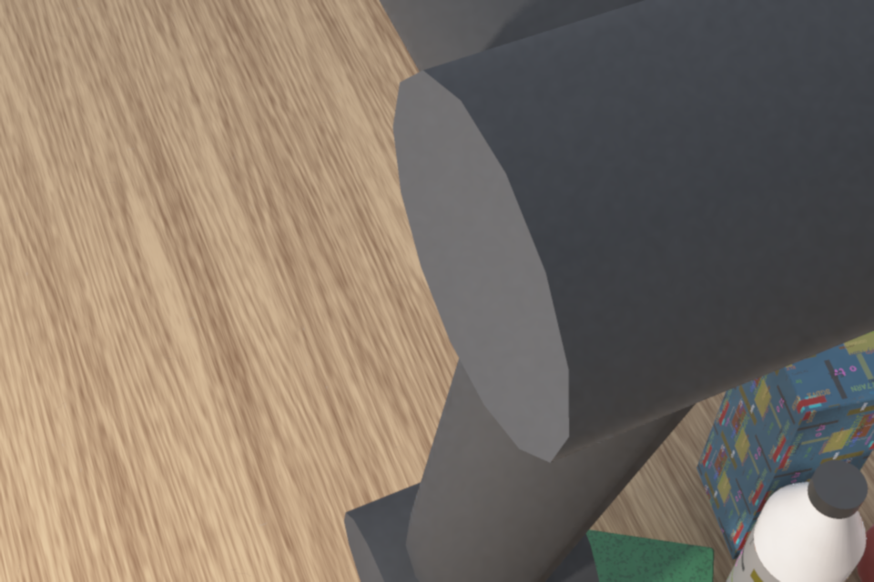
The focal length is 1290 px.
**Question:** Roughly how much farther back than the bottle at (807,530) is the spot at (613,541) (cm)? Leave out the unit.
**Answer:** 13.8

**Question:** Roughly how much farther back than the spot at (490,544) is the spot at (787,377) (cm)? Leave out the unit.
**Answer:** 24.2

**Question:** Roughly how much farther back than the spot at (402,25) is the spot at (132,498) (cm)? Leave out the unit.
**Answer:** 54.7

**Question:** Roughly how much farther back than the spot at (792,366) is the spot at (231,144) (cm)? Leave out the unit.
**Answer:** 36.5

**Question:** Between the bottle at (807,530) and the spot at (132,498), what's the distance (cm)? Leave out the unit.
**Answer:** 46.6

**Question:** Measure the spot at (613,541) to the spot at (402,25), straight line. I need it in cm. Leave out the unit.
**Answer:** 57.0

